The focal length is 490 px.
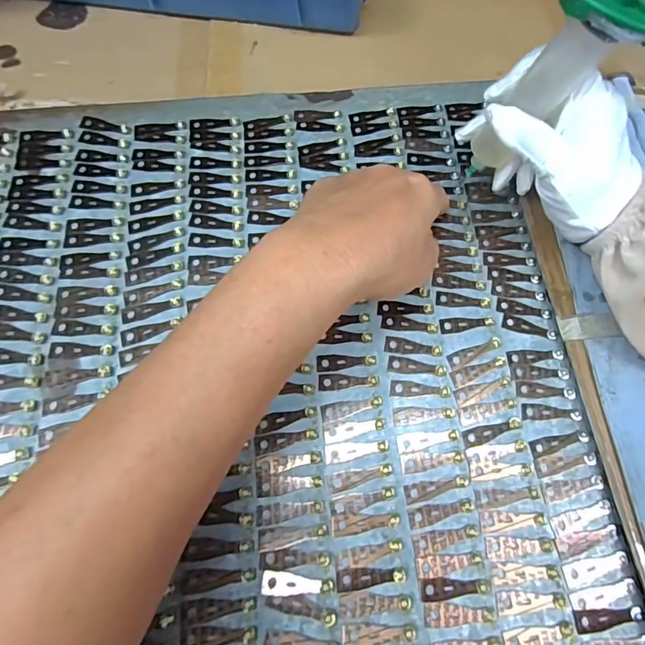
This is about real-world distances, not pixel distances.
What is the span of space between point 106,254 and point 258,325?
0.180m

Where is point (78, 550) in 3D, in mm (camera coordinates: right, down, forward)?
(-68, 63, 165)

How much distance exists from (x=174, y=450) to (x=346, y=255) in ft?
0.304

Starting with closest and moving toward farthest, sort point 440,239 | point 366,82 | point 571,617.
point 571,617 < point 440,239 < point 366,82

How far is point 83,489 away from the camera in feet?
0.561

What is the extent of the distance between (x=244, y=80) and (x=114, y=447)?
0.314m

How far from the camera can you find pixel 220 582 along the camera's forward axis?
0.888 feet

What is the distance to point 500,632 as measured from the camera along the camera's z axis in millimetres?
253

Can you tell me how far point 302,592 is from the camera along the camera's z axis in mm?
265

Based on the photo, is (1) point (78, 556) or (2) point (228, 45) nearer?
(1) point (78, 556)

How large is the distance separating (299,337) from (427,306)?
13.1 centimetres

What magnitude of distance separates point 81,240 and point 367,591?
262 millimetres

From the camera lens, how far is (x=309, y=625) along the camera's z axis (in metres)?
0.262

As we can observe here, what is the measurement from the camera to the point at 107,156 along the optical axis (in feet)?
1.122

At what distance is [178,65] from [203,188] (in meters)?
0.145

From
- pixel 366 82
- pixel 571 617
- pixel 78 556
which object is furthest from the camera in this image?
pixel 366 82

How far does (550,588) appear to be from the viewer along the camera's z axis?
25.5cm

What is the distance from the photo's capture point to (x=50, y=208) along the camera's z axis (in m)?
0.334

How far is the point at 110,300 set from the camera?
0.313 meters

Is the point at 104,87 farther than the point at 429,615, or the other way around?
the point at 104,87

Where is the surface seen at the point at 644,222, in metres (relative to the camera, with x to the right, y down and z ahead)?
(0.177, -0.055, 0.239)

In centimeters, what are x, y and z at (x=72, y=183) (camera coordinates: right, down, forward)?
(-16.2, -9.6, 33.9)

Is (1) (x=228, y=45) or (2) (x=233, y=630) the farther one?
(1) (x=228, y=45)
